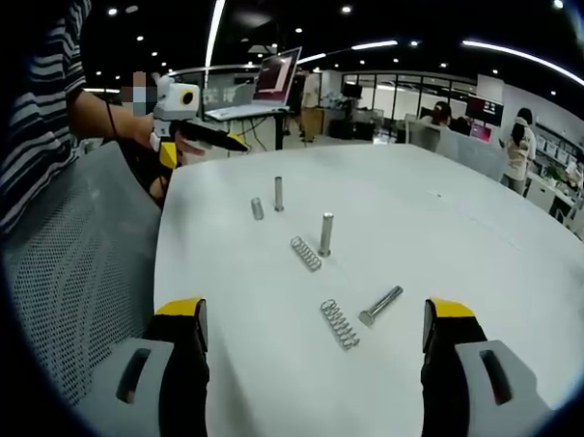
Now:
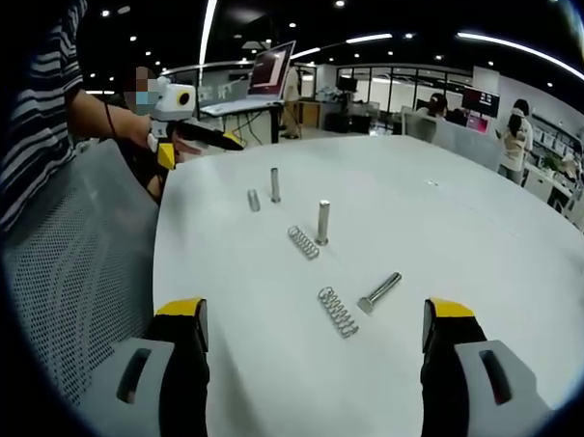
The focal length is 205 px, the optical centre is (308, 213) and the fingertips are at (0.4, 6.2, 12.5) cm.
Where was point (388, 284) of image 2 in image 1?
[389, 297]
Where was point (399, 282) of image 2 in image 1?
[400, 295]
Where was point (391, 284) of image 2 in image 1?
[392, 297]
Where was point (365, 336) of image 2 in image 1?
[365, 348]
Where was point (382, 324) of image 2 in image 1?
[383, 337]
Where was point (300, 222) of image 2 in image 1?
[303, 233]
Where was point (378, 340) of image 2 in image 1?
[378, 352]
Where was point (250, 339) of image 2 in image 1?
[251, 346]
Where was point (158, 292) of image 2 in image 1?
[159, 295]
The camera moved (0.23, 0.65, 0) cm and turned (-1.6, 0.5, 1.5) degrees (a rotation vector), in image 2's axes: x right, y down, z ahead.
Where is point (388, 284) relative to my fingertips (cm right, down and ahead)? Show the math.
In image 1: (389, 297)
Lens distortion: too large to triangulate
Depth ≈ 19.2 cm
Right of the camera ≈ 8.2 cm
Down from the camera ≈ 7.3 cm
From the fingertips = (right, down, depth) - fingertips = (8.2, 7.3, 19.2) - (0.4, 6.2, 12.5) = (7.8, 1.1, 6.7) cm
Between the fingers? no
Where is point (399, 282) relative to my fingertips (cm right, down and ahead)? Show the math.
In image 1: (400, 295)
Lens distortion: too large to triangulate
Depth ≈ 20.1 cm
Right of the camera ≈ 9.9 cm
Down from the camera ≈ 7.5 cm
From the fingertips = (right, down, depth) - fingertips = (9.9, 7.5, 20.1) - (0.4, 6.2, 12.5) = (9.5, 1.3, 7.6) cm
Between the fingers? no
